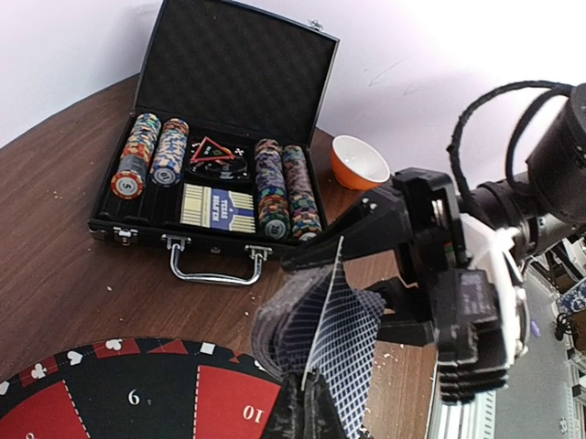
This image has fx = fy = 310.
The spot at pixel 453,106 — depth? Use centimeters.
~57.5cm
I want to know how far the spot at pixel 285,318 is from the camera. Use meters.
~0.126m
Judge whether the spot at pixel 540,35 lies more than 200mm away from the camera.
yes
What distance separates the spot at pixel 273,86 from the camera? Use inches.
~18.1in
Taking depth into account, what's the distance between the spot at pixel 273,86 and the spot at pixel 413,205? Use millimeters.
~383mm
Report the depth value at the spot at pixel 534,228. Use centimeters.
~15.1cm
